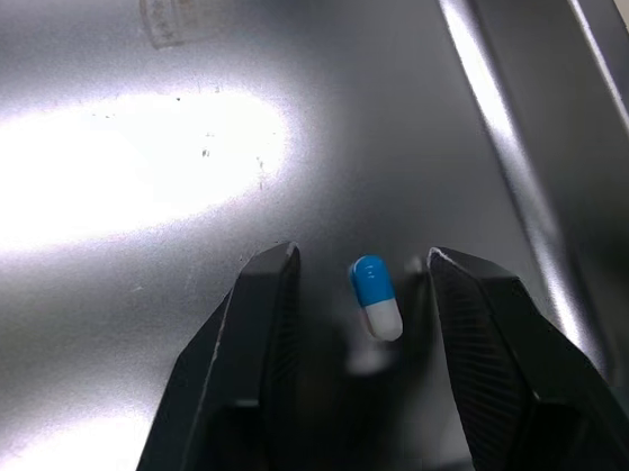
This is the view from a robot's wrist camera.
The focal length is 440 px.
- camera to pixel column 349, row 115 distance pls
- 11.3 cm, roughly.
- camera to the single blue-white capsule at column 375, row 297 distance pls
- 10.0 cm, roughly.
- camera to pixel column 167, row 87 distance pls
- 11.0 cm, roughly.
- camera to pixel column 64, row 351 distance pls
- 9.4 cm, roughly.
- camera to pixel column 321, row 53 distance pls
- 11.6 cm, roughly.
